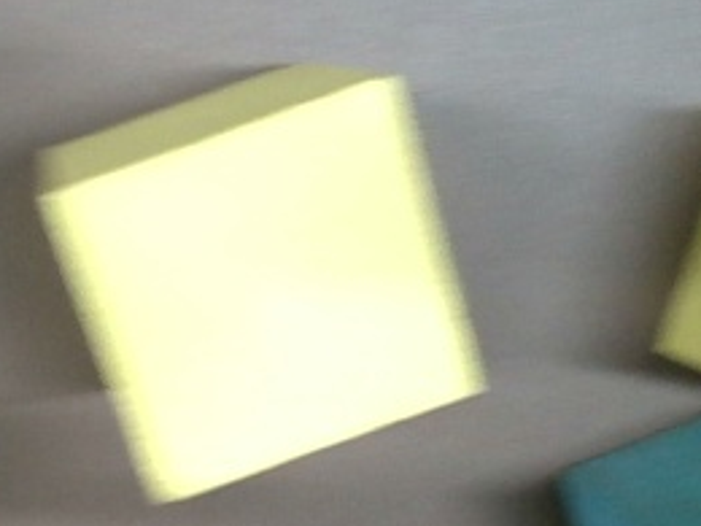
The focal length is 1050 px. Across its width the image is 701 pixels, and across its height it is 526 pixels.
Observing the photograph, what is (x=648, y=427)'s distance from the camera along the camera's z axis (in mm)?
282

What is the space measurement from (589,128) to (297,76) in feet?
0.26

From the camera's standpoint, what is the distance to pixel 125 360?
6.96 inches

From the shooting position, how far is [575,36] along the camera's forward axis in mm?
252

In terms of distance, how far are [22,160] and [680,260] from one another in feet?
0.53

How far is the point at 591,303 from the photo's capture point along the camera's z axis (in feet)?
0.88

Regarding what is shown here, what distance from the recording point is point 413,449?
265 mm

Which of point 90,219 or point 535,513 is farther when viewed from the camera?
point 535,513

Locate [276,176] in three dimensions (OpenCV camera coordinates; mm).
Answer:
(-13, -14, 176)

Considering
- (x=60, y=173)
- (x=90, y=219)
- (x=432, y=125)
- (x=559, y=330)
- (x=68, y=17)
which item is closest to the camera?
(x=90, y=219)

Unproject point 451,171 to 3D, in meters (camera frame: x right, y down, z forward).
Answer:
(0.022, -0.021, 0.251)

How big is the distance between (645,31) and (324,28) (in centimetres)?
7.6

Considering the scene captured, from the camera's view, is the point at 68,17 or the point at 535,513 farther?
the point at 535,513

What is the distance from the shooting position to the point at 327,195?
0.18 meters

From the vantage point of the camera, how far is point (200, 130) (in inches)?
7.17

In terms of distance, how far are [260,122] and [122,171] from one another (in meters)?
0.02

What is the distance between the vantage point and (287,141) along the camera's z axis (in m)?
0.18

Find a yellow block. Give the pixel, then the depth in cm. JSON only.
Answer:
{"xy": [265, 276], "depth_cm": 17.9}
